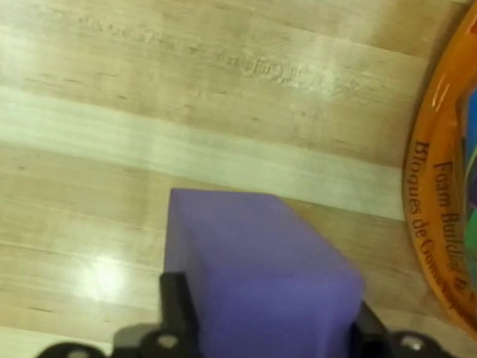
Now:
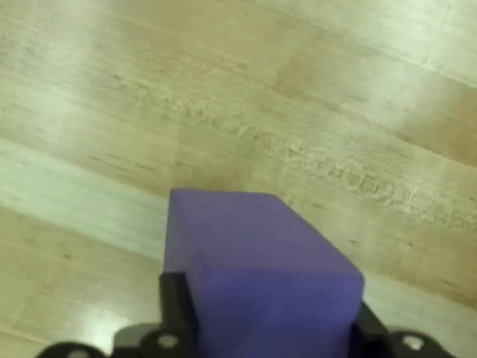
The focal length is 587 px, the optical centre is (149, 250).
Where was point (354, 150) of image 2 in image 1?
[244, 40]
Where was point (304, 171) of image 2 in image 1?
[206, 64]
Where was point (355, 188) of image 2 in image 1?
[250, 73]
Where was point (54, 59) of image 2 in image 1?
out of view
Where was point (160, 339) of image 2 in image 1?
on the gripper
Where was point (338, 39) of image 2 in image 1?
out of view
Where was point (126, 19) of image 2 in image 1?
out of view
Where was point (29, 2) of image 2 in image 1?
out of view
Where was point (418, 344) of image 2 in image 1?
on the gripper
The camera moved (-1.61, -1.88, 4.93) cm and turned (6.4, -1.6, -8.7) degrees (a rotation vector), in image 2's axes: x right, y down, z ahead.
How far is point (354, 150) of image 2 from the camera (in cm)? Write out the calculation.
Match in image 1: (244, 40)
Lens distortion: small
With the camera's turn undone = (244, 40) rotated by (-6.4, 1.6, 8.7) degrees = (283, 128)
Parallax in x = 283 - 354 = -71 px
Pixels from centre = 283 - 149 = 134 px
Depth = (focal length × move right - pixels from centre × move ahead) / parallax = (587 × (-1.61) - 134 × 4.93) / (-71) = (-945.07 - 660.62) / (-71) = -1605.69 / (-71) = 22.6 cm
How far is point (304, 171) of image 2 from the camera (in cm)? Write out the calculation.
Match in image 1: (206, 64)
Lens distortion: small
With the camera's turn undone = (206, 64) rotated by (-6.4, 1.6, 8.7) degrees = (243, 145)
Parallax in x = 243 - 304 = -61 px
Pixels from centre = 243 - 149 = 94 px
Depth = (focal length × move right - pixels from centre × move ahead) / parallax = (587 × (-1.61) - 94 × 4.93) / (-61) = (-945.07 - 463.42) / (-61) = -1408.49 / (-61) = 23.1 cm
